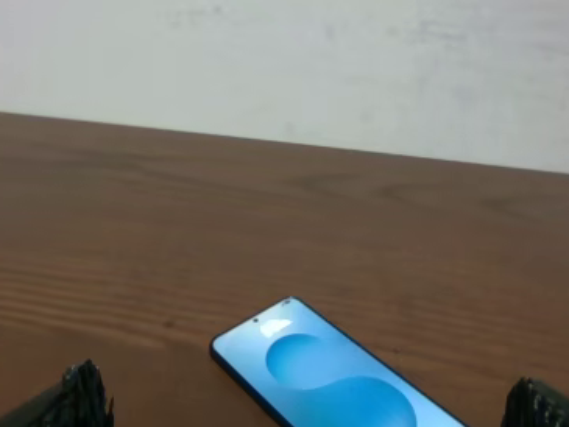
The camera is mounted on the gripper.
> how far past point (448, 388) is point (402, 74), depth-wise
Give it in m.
0.261
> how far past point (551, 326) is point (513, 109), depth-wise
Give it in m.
0.211
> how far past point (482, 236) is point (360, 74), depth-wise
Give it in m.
0.107
